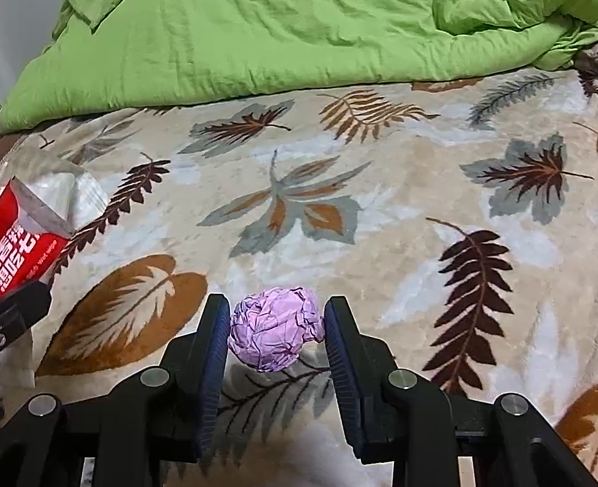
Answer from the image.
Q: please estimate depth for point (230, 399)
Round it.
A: About 9 in.
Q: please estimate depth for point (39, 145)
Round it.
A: About 23 in.
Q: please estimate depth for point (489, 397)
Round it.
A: About 8 in.
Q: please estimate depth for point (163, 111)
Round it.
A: About 23 in.
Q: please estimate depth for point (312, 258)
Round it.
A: About 12 in.
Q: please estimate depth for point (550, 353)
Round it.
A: About 8 in.
